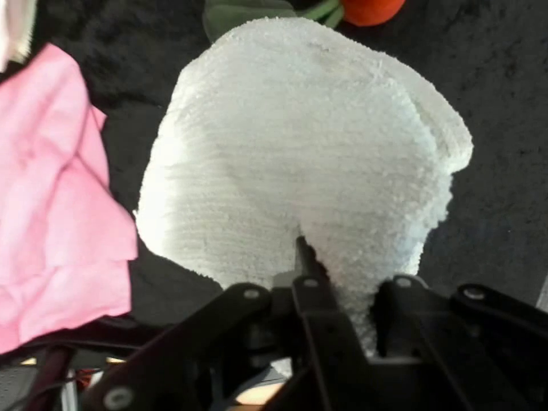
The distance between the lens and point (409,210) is 13.8 centimeters.
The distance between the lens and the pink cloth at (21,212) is 34.5 centimeters.
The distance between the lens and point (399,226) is 13.7 centimeters.
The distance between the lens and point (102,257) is 42.3 centimeters.
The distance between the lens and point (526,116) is 48.6 centimeters.
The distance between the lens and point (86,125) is 37.0 centimeters.
